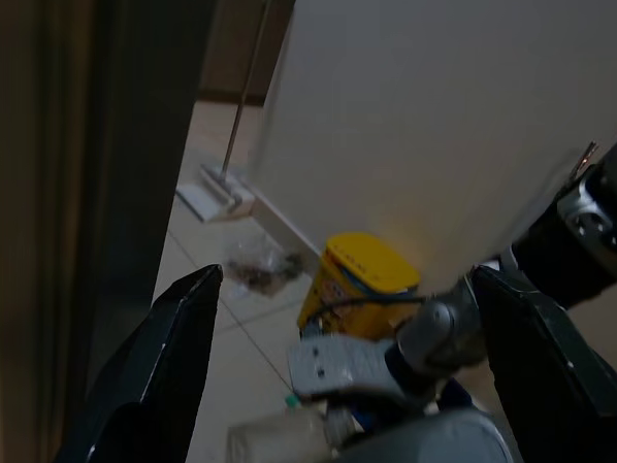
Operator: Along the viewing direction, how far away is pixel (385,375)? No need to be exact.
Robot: The depth is 11 inches.
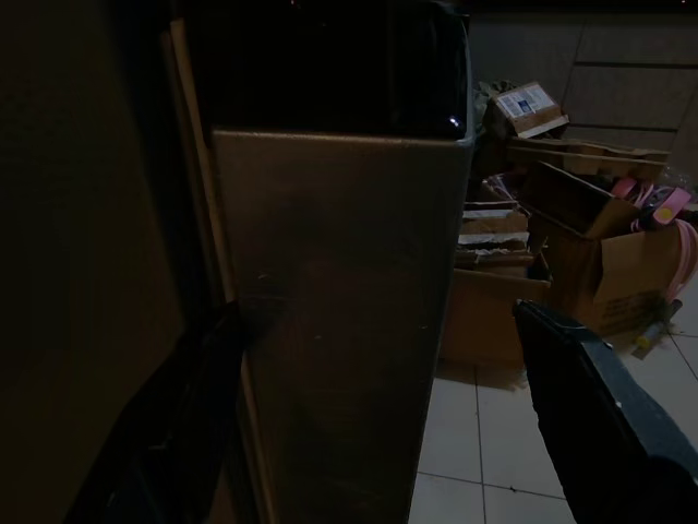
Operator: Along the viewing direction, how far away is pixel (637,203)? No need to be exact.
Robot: The depth is 34 inches.
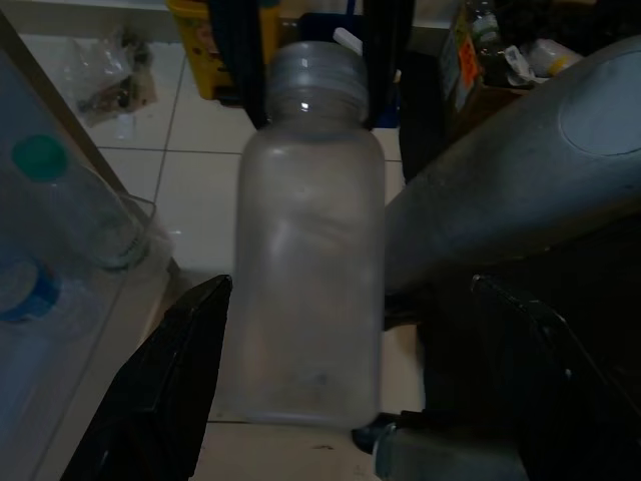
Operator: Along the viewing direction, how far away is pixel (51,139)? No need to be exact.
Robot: The depth is 11 inches.
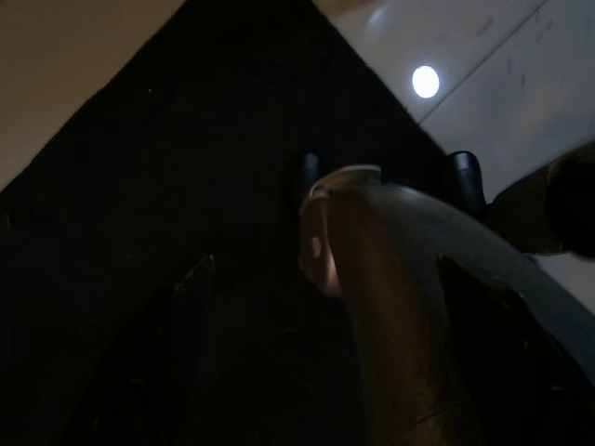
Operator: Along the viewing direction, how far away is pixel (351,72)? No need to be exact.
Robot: The depth is 24 inches.
